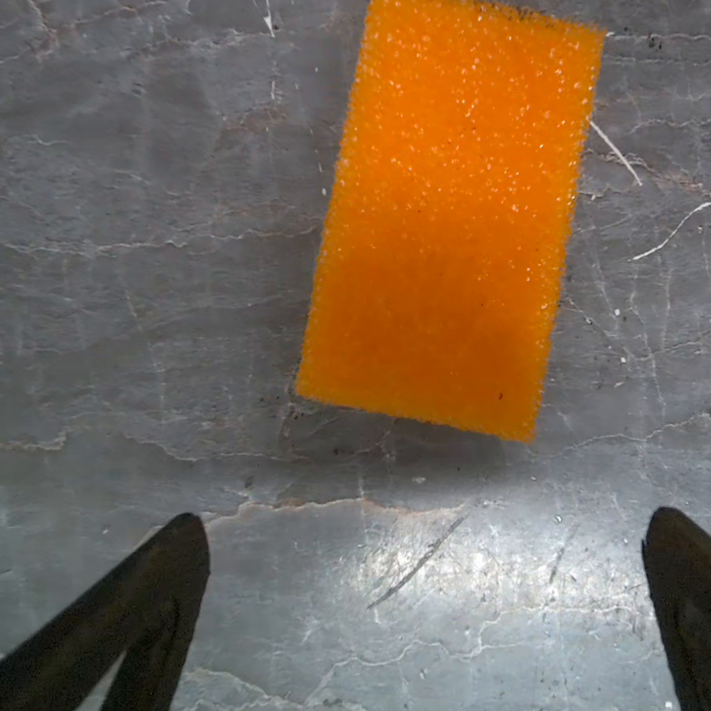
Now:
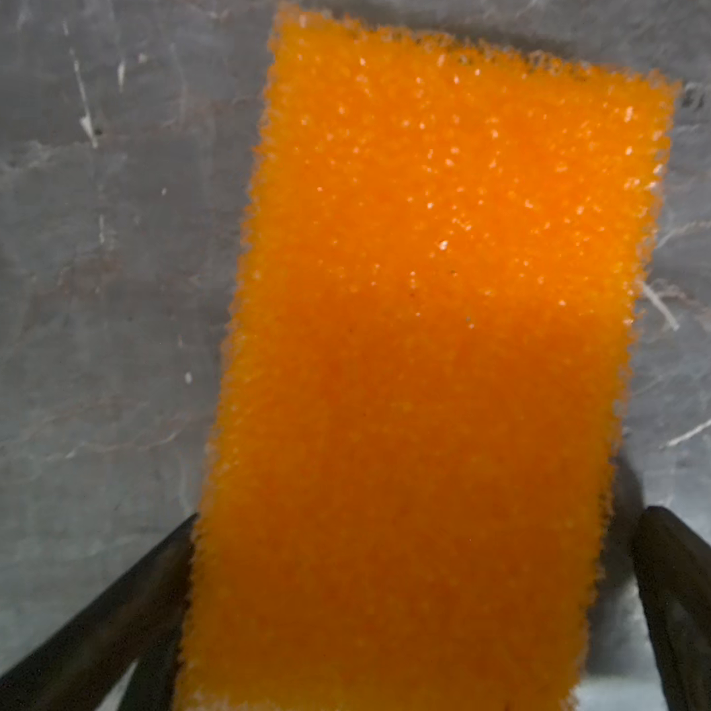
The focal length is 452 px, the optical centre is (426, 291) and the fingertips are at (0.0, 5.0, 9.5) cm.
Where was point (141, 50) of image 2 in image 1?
out of view
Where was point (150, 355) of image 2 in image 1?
[299, 175]
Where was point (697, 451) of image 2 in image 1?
[652, 264]
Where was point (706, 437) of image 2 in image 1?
[657, 256]
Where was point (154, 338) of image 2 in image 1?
[303, 164]
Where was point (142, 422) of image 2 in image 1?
[290, 218]
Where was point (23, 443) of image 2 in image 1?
[208, 226]
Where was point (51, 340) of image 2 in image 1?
[233, 159]
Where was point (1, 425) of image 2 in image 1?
[193, 214]
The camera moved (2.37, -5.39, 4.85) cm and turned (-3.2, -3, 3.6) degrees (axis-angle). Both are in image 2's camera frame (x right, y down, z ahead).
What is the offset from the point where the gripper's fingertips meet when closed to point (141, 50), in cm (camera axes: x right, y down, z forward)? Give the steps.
Match in image 1: out of view, so can't triangulate
Depth ≈ 9.6 cm
Right of the camera ≈ -6.1 cm
Down from the camera ≈ -4.8 cm
Offset = (right, down, depth) - fingertips = (-6.1, -4.8, 9.6) - (0.0, 5.0, 9.5) = (-6.1, -9.8, 0.1) cm
Between the fingers? no
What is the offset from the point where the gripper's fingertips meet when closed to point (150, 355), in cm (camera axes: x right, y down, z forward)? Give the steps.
Match in image 1: (299, 175)
Lens distortion: small
With the camera's turn undone = (299, 175) rotated by (3.2, 3, -3.6) degrees = (315, 157)
Shift in y = 157 - 355 = -198 px
Pixels from centre = 157 - 291 = -134 px
Depth = (focal length × move down - pixels from centre × move ahead) / shift = (452 × (-5.39) - (-134) × 4.85) / (-198) = (-2436.28 - (-649.9)) / (-198) = -1786.38 / (-198) = 9.0 cm
Right of the camera = (x - centre x) × depth / focal length = (150 - 426) × 9.0 / 452 = -5.5 cm
Down from the camera = (y - centre y) × depth / focal length = (355 - 291) × 9.0 / 452 = 1.3 cm
Offset = (right, down, depth) - fingertips = (-5.5, 1.3, 9.0) - (0.0, 5.0, 9.5) = (-5.5, -3.7, -0.5) cm
Between the fingers? no
